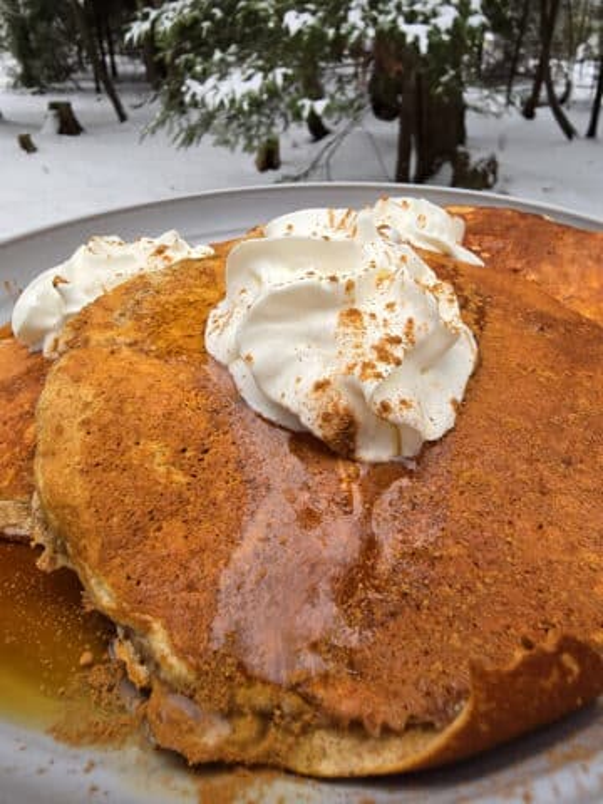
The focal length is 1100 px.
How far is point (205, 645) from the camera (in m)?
0.213
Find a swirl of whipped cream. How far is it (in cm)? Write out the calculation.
Pixel: (344, 334)
Edge pixels: (233, 253), (454, 417)
Size in the image = √((454 − 233)² + (417 − 253)²) = 275 px
Physical size ≈ 6.0 cm
Distance from the camera = focal length × physical size / size in the image = 1100 × 6.0 / 275 = 24.0 cm
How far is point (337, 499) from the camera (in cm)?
22.5
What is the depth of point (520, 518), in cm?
22.6
